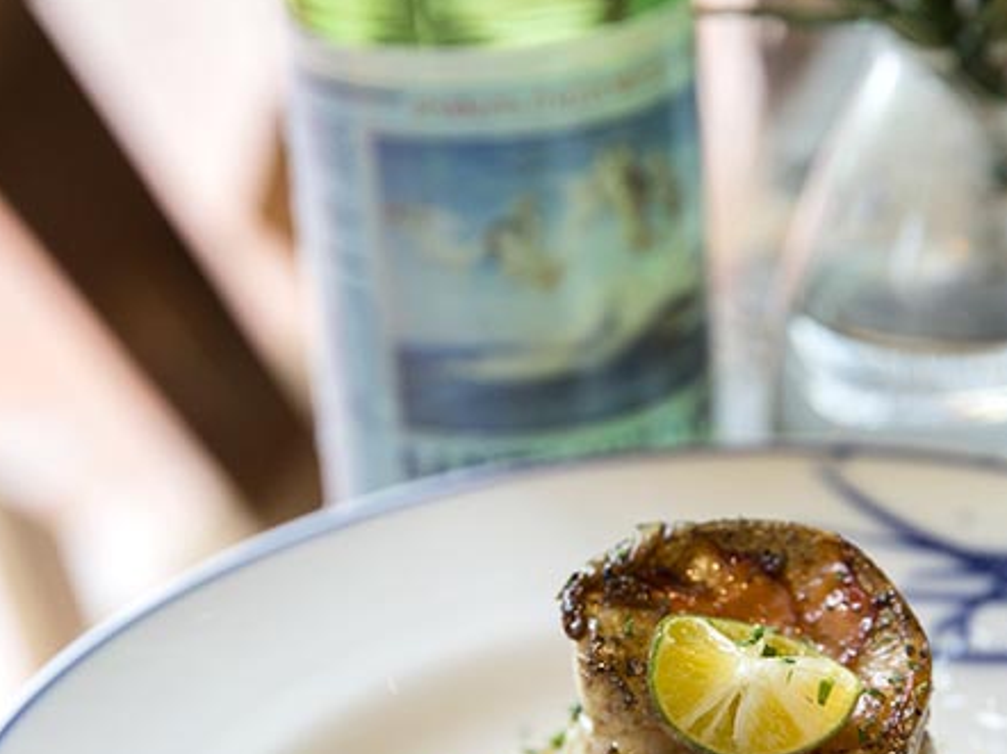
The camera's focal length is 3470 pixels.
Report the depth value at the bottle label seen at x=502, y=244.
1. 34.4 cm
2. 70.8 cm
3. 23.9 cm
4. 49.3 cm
2. 70.8 cm

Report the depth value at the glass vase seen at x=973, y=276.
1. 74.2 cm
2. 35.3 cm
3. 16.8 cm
1. 74.2 cm

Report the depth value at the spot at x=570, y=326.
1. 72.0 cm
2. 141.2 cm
1. 72.0 cm

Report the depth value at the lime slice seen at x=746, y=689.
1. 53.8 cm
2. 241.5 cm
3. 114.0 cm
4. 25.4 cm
1. 53.8 cm

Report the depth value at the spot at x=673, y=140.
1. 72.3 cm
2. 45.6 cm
1. 72.3 cm

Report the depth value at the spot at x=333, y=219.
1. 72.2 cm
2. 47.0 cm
1. 72.2 cm

